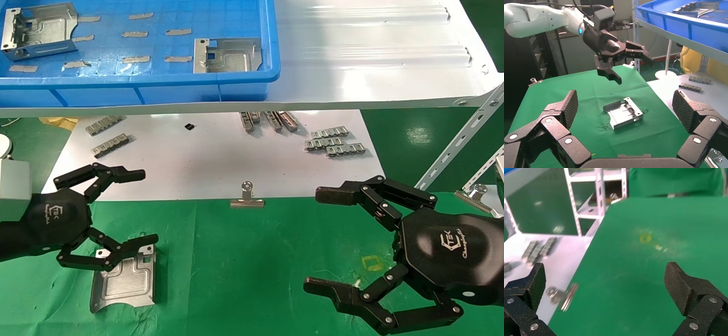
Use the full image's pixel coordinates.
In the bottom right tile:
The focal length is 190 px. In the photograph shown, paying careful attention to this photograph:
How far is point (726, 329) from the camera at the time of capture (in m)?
0.107

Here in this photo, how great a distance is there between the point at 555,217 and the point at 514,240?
1.744 meters

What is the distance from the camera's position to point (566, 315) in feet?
1.259

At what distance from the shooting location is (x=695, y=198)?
759 millimetres

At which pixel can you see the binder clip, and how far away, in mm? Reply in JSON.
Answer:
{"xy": [562, 296], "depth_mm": 421}

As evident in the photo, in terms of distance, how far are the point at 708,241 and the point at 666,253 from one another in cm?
12.8

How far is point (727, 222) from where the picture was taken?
62.0 cm

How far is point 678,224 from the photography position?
627 mm

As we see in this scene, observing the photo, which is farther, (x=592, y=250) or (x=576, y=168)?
(x=576, y=168)

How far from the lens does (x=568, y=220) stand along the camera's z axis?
238.5cm

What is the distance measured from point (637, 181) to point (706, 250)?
0.996m

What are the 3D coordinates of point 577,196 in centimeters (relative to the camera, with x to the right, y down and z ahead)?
(-57.6, -82.1, 277.5)

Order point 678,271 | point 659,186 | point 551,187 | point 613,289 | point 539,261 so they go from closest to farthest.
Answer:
1. point 678,271
2. point 613,289
3. point 539,261
4. point 659,186
5. point 551,187

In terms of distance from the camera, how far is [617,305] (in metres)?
0.402

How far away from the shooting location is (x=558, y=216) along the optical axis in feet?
8.133

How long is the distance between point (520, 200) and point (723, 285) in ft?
10.671

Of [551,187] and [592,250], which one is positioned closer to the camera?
[592,250]

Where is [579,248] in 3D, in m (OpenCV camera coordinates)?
(-0.146, -0.012, 0.737)
